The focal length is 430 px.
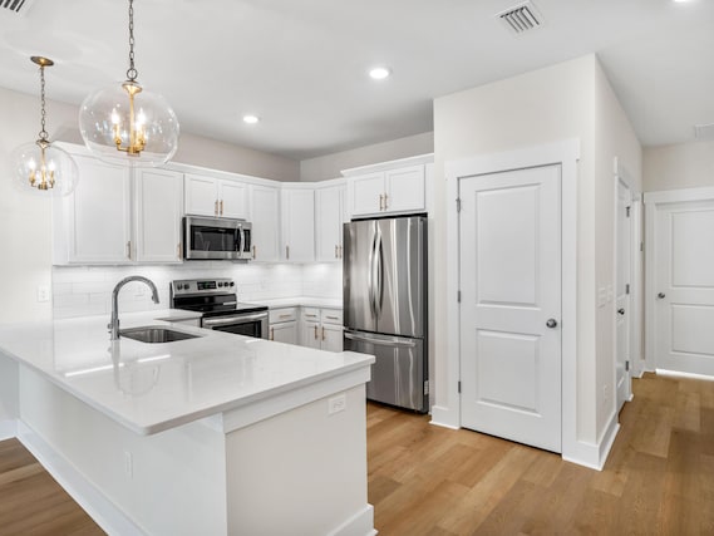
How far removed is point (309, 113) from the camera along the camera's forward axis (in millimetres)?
3963

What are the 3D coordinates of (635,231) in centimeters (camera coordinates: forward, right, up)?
(466, 299, 39)

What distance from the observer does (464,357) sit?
3.44 m

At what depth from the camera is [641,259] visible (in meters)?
5.31

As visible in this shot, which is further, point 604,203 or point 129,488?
point 604,203

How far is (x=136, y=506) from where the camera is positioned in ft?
6.78

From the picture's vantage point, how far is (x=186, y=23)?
2417 millimetres

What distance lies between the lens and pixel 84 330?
2868 millimetres

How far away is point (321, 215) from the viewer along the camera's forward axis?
508 centimetres

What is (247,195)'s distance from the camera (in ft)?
15.6

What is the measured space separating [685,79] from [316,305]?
377 centimetres

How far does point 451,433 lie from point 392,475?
82 centimetres

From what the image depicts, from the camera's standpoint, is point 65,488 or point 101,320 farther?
point 101,320

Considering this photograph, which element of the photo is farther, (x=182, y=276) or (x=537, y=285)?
(x=182, y=276)

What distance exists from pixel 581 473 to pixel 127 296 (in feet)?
12.8

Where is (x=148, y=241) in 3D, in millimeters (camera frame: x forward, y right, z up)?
(3904, -1889, 240)

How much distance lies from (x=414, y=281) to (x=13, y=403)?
3372 mm

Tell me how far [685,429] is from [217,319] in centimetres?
408

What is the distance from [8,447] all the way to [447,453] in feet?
10.6

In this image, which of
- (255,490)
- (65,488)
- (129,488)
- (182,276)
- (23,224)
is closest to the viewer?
(255,490)

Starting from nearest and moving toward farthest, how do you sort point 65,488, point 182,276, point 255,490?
point 255,490, point 65,488, point 182,276

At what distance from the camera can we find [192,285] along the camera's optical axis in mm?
4437

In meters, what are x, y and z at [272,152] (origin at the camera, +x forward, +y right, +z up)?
(5.36, -1.05, 1.44)
